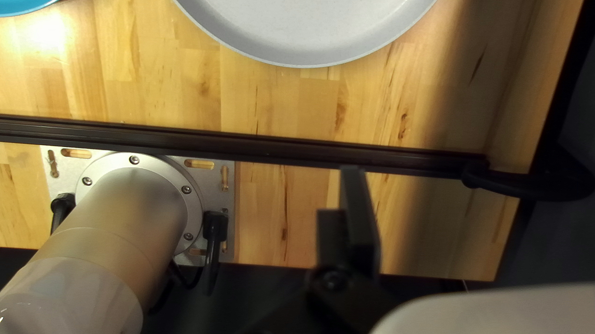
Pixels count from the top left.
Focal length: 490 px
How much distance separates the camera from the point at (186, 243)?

51.3 cm

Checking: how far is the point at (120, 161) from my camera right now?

46.9 cm

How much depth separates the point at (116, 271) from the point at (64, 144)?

11.3 cm

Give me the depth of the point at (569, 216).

48.2 cm

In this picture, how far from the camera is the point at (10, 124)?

45.3 cm

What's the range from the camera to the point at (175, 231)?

43.6 cm

